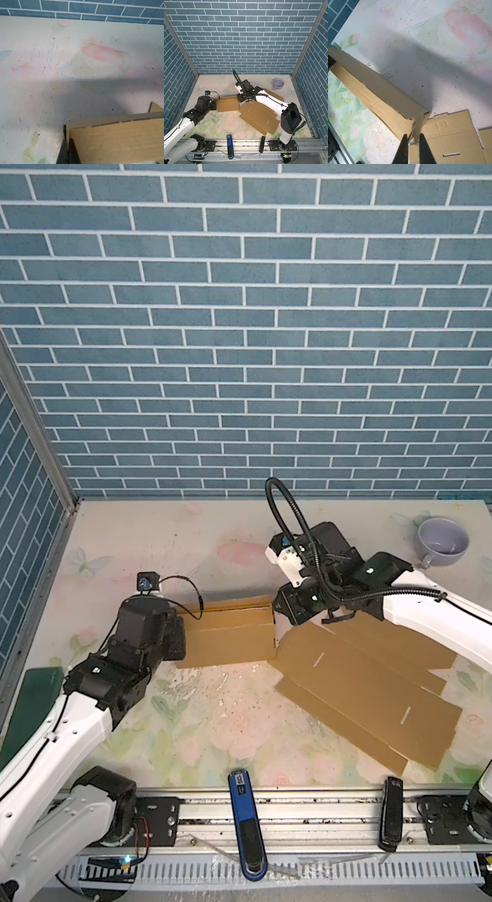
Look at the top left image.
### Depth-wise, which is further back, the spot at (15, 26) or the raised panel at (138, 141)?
The spot at (15, 26)

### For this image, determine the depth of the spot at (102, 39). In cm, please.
41.7 cm

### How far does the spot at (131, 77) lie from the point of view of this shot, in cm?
34.9 cm

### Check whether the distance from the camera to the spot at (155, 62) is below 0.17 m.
No

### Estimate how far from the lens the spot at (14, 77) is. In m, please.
0.264 m

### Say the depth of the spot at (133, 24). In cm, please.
50.4 cm

